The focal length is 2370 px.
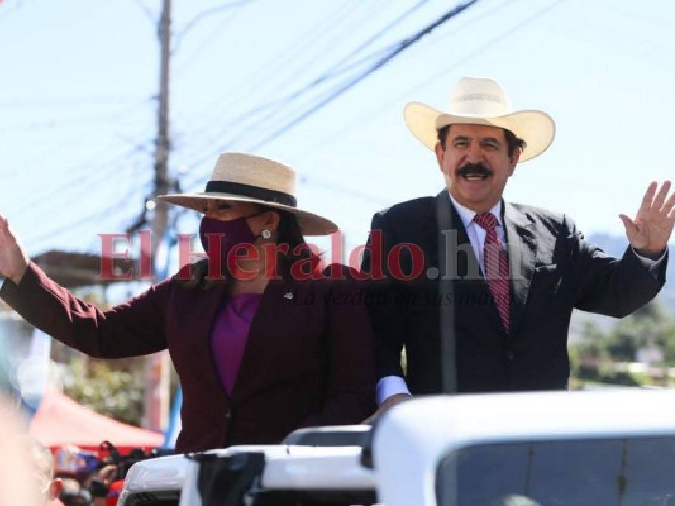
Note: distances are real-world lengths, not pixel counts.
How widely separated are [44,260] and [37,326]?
31115 millimetres

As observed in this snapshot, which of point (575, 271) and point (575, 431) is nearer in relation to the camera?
point (575, 431)

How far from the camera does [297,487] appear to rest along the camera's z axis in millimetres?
4629

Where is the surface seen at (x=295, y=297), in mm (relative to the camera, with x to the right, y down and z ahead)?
(-133, 142, 7566)

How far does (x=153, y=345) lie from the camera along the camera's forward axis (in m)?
7.90

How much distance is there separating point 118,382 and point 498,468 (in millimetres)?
43943

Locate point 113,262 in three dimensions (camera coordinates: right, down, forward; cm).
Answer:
(-132, 5, 1392)

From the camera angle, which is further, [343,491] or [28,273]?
[28,273]

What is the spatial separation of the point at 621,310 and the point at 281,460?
354 centimetres

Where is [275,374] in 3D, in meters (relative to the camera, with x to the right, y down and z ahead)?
(-0.19, 0.37, 7.29)

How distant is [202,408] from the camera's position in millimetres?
7346

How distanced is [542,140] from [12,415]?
543cm

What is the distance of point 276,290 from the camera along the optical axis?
24.8 feet

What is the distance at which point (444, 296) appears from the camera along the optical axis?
7.85 m

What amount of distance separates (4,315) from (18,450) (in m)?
0.33

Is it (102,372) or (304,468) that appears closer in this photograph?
(304,468)

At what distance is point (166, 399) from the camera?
106 feet

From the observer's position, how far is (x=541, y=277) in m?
8.07

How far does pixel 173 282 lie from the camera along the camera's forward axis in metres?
7.84

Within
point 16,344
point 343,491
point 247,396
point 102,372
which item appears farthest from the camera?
point 102,372

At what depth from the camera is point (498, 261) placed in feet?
26.6

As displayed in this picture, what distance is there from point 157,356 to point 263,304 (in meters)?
24.1

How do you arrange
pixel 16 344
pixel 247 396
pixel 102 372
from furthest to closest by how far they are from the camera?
pixel 102 372 > pixel 247 396 > pixel 16 344
